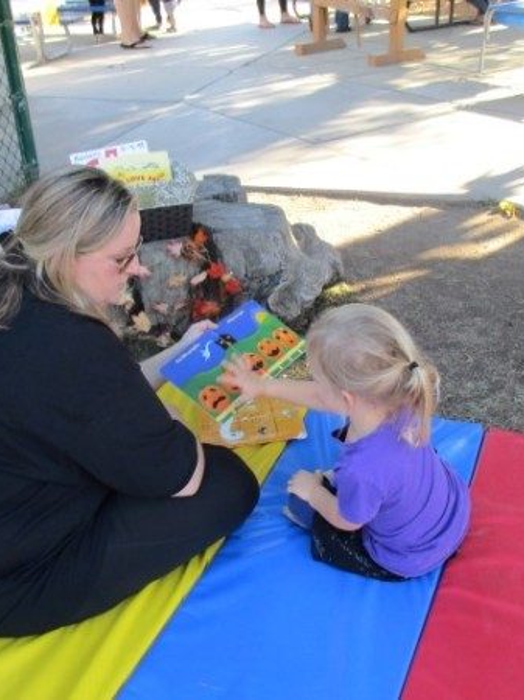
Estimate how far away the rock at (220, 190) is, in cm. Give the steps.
Edge pixels: (195, 189), (246, 192)
Actual size ≈ 27.7 cm
Apparent size = √((246 - 195)² + (192 - 189)²) = 51 px
Focal length ≈ 810 px
Depth = focal length · actual size / apparent size = 810 · 27.7 / 51 = 439.9 cm
